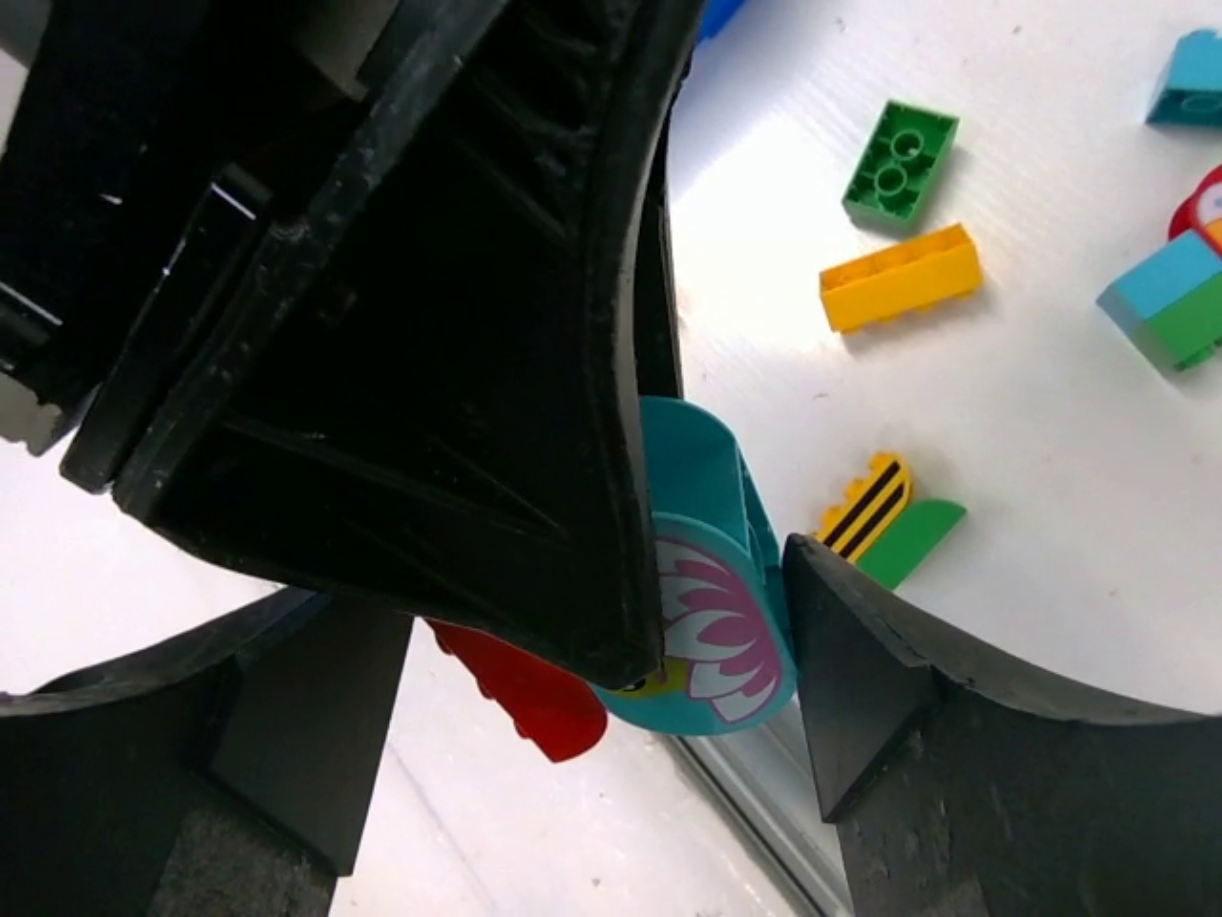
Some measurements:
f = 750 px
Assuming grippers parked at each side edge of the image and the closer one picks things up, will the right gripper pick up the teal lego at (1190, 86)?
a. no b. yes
b
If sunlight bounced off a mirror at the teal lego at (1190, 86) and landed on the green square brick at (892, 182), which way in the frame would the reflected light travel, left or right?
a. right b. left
b
